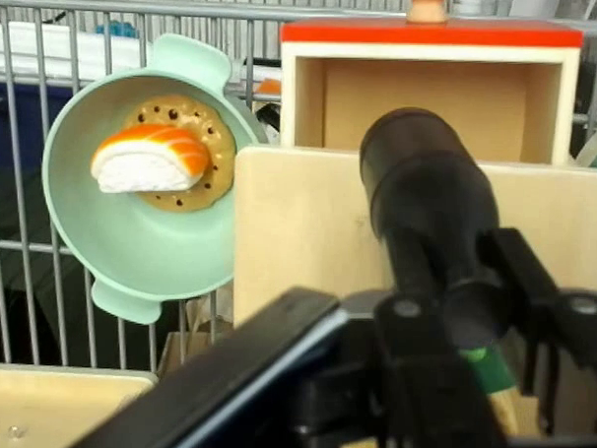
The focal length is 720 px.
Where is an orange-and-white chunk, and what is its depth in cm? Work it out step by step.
Pixel: (152, 159)
Edges: (91, 159), (208, 157)
Apparent size = √((208 − 91)² + (159 − 157)²) = 117 px
Physical size ≈ 5.8 cm
Depth = focal length × physical size ÷ apparent size = 720 × 5.8 ÷ 117 = 35.7 cm
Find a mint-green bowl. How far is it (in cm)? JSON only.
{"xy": [157, 255], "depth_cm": 39.8}
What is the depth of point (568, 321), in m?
0.12
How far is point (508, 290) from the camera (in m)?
0.15
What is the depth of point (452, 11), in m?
0.90
